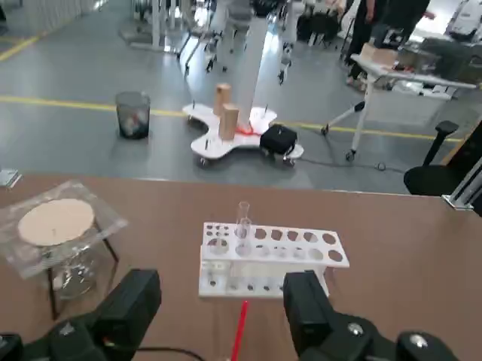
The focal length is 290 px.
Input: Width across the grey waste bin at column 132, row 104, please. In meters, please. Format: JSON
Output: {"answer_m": 0.218}
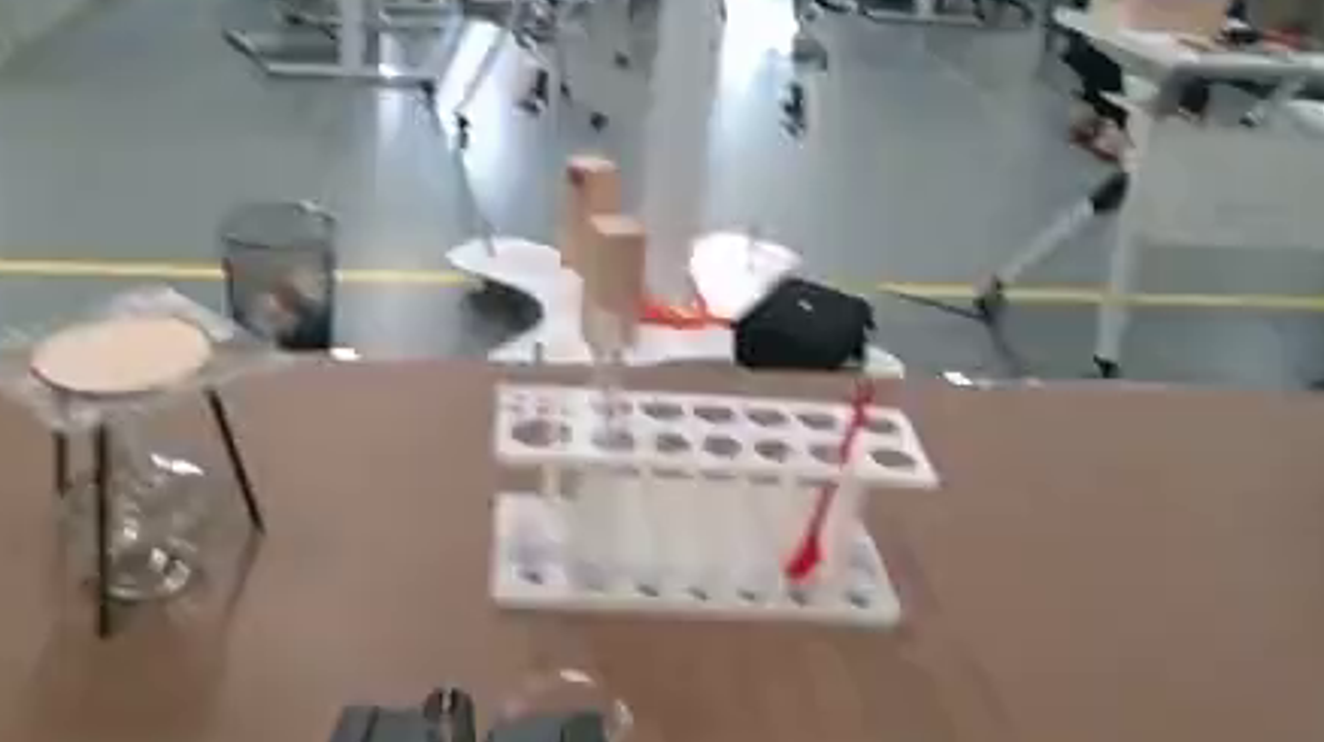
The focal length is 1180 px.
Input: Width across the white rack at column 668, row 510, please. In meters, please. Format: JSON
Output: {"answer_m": 0.118}
